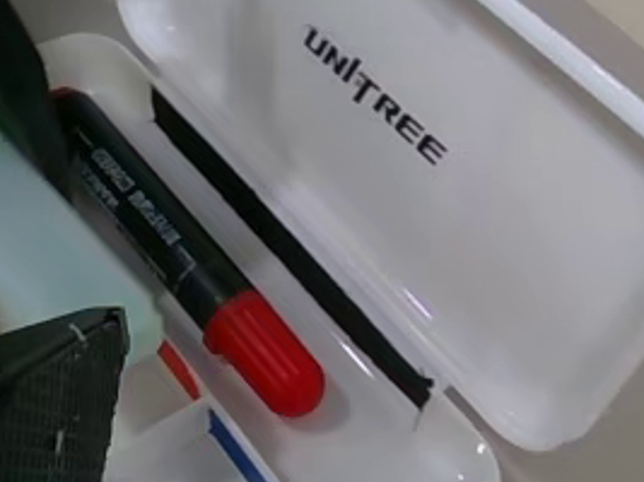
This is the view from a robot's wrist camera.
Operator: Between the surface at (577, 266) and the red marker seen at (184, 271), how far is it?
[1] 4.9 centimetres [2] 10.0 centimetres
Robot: 2
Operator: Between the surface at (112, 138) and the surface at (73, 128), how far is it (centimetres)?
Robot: 1.2 centimetres
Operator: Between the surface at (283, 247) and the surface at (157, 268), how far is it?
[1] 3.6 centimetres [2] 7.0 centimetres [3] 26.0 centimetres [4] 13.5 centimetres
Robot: 1
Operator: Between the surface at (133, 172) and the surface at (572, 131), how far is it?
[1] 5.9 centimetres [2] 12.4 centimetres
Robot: 2
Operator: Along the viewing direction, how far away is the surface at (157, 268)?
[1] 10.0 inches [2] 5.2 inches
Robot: 1
